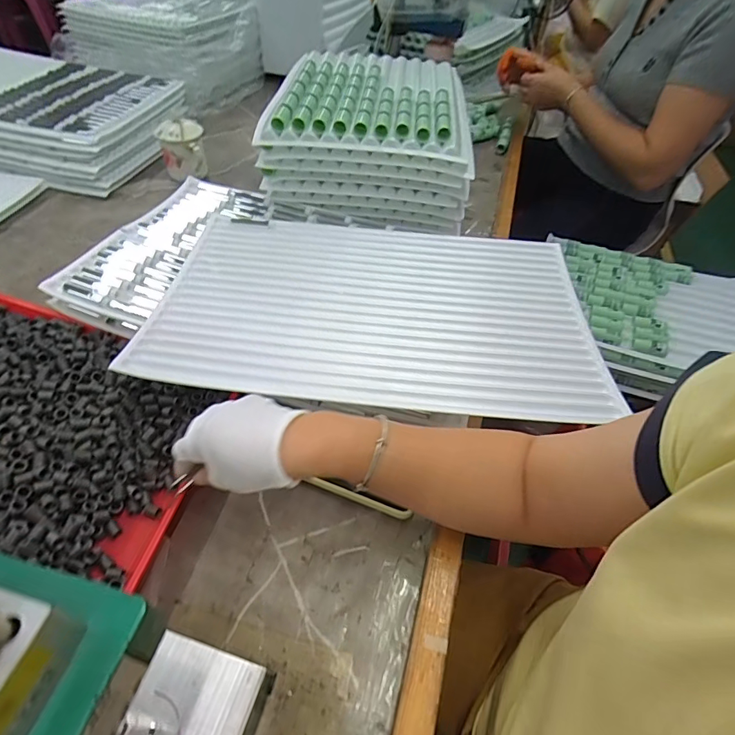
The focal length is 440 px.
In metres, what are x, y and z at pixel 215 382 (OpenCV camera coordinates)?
(-0.144, 0.014, 0.421)

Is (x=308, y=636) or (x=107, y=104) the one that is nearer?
(x=308, y=636)

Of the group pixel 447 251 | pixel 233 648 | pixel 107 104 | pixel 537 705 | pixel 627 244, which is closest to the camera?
pixel 537 705

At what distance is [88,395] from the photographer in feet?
1.532

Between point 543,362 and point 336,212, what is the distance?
0.400 m

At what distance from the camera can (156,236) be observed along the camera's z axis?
0.601m

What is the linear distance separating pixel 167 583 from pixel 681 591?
39.1 cm

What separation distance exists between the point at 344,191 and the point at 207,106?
65.0 cm

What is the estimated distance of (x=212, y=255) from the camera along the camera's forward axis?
581mm

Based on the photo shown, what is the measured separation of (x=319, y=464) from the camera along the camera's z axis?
34.6 centimetres

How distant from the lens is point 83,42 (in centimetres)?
104.9

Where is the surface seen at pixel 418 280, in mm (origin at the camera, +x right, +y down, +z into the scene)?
(65, -112, 573)

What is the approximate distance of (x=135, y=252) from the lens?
57.3 cm

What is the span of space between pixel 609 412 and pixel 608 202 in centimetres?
84.7

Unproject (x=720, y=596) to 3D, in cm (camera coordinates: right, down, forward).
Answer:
(14.8, 9.6, 18.6)

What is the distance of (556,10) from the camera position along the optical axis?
1486mm

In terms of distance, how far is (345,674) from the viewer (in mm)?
363

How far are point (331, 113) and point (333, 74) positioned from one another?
17.4cm

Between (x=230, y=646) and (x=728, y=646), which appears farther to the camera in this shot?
(x=230, y=646)

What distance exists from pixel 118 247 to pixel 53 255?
21.5 cm

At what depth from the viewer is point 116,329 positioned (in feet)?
1.726

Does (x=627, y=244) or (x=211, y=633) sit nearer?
(x=211, y=633)

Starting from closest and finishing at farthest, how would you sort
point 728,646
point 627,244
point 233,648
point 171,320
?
point 728,646 → point 233,648 → point 171,320 → point 627,244
